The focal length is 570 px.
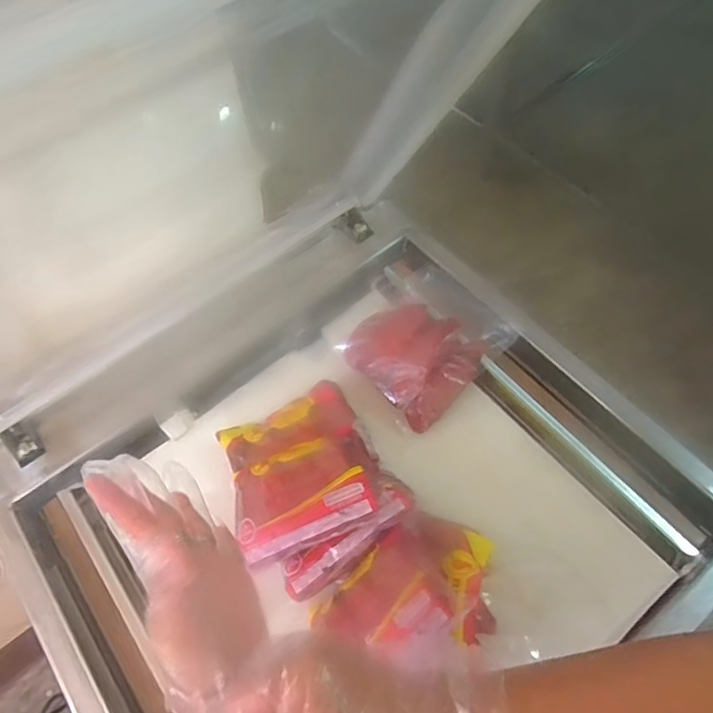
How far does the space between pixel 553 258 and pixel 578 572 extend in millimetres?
1303

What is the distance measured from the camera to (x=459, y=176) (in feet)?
6.737

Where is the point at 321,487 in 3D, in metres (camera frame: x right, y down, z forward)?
(-0.030, 0.113, 0.490)

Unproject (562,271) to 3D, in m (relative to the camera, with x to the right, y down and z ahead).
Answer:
(0.595, -0.244, 1.652)

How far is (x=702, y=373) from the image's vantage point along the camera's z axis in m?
1.516

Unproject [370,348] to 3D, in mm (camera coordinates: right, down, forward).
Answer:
(15, -9, 621)

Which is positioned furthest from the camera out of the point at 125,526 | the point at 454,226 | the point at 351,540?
the point at 454,226

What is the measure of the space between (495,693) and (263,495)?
27.2cm

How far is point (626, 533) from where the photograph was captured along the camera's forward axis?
21.40 inches

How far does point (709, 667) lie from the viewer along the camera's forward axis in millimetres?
270

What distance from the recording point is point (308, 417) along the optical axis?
1.841ft

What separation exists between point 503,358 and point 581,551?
0.668 ft

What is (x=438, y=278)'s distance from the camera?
0.664 metres

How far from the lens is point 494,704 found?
0.276m

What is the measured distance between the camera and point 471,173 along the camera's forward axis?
2.002 m

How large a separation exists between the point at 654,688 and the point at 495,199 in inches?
73.49

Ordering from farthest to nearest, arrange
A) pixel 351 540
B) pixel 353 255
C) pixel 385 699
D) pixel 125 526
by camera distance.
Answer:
1. pixel 353 255
2. pixel 351 540
3. pixel 125 526
4. pixel 385 699

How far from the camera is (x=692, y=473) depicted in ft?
1.750

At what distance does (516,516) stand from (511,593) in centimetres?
7.2

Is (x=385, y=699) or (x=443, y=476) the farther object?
(x=443, y=476)

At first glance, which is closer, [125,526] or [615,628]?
[125,526]

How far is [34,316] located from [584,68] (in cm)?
168.5
